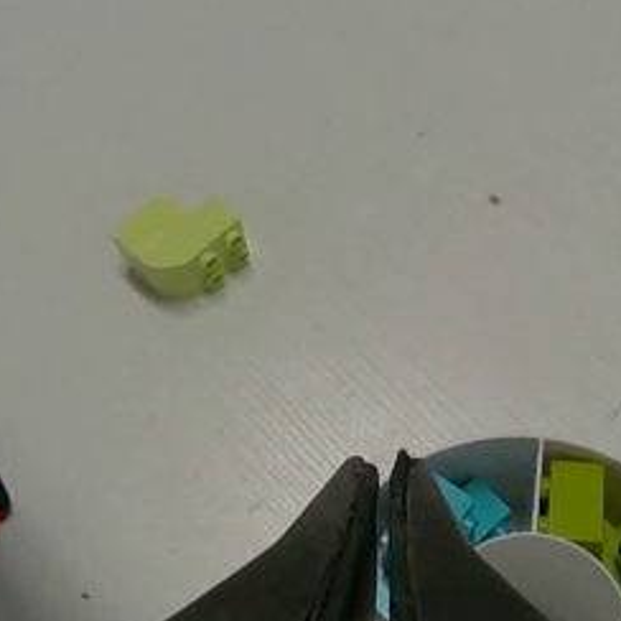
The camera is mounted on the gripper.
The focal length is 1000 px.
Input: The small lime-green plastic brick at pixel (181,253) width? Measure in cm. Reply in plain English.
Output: 5.3 cm
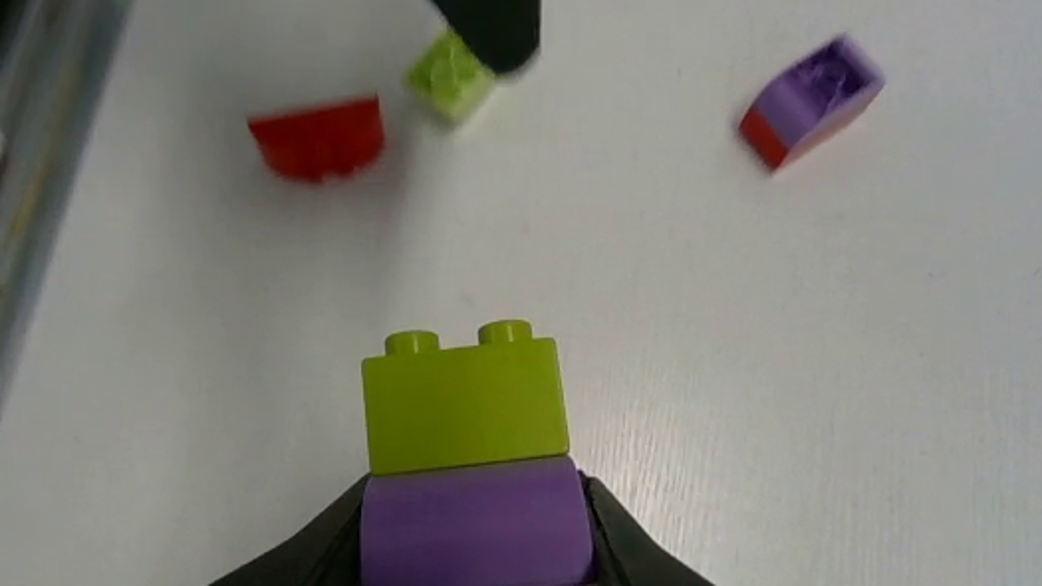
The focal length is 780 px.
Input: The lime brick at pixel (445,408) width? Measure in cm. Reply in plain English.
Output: 1.9 cm
